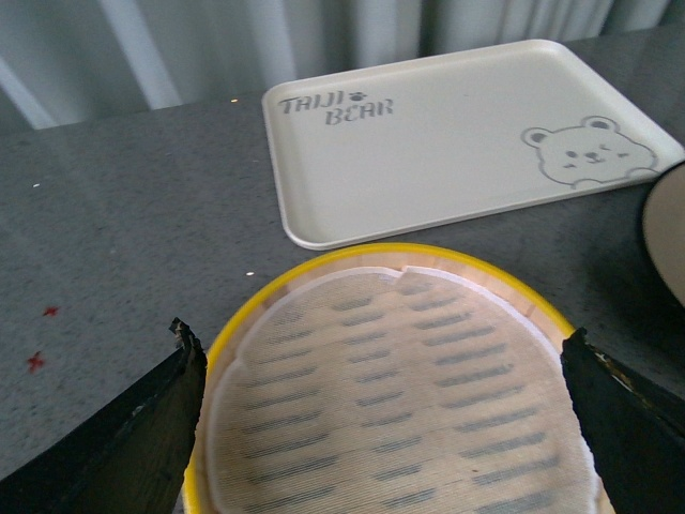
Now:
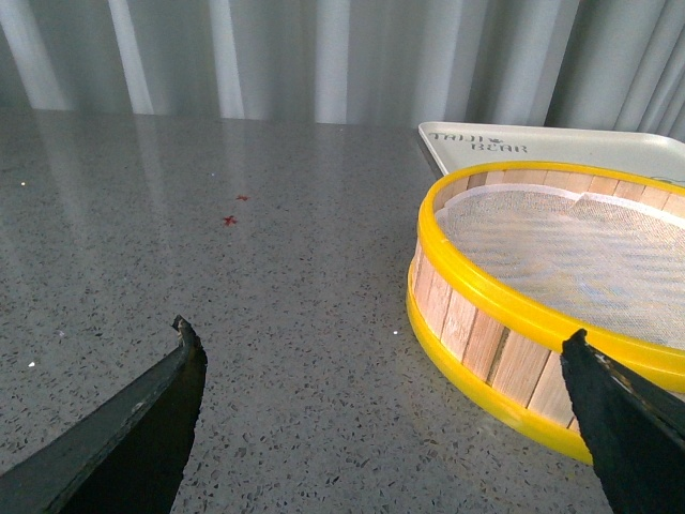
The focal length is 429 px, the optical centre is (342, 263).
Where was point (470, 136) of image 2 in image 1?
[328, 95]
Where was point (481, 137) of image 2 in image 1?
[341, 93]
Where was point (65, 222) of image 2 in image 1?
out of view
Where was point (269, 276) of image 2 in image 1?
hidden
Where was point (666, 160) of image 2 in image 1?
[547, 83]
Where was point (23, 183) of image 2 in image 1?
out of view
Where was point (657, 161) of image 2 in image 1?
[537, 88]
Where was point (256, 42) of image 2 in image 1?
[20, 34]
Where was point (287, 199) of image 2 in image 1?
[102, 299]
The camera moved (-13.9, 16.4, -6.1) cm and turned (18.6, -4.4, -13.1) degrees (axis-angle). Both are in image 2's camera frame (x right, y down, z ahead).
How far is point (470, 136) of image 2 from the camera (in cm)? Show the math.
In image 1: (328, 95)
Lens distortion: small
With the camera's turn undone = (328, 95) rotated by (-18.6, 4.4, 13.1) degrees = (381, 246)
Parallax in y = 246 - 136 = 110 px
Pixels from centre = 246 - 263 = -17 px
Depth = (focal length * move down - pixels from centre * move ahead) / parallax = (429 * 16.4 - (-17) * (-6.1)) / 110 = (7035.6 - 103.7) / 110 = 6931.9 / 110 = 63.0 cm
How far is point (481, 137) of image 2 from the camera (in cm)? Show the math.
In image 1: (341, 93)
Lens distortion: small
With the camera's turn undone = (341, 93) rotated by (-18.6, 4.4, 13.1) degrees = (394, 246)
Parallax in y = 246 - 137 = 109 px
Pixels from centre = 246 - 263 = -17 px
Depth = (focal length * move down - pixels from centre * move ahead) / parallax = (429 * 16.4 - (-17) * (-6.1)) / 109 = (7035.6 - 103.7) / 109 = 6931.9 / 109 = 63.6 cm
